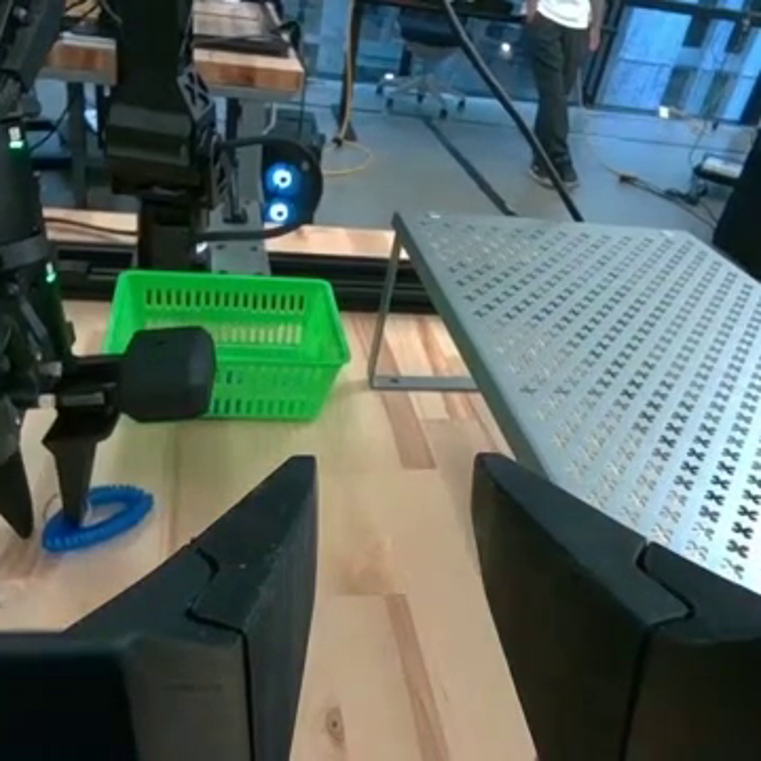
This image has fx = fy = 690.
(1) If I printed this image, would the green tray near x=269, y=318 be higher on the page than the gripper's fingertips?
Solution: Yes.
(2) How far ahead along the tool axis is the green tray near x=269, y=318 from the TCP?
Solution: 0.412 m.
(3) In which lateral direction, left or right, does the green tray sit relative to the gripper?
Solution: Left.
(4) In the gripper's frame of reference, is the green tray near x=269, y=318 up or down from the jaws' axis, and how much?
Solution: Down 0.084 m.
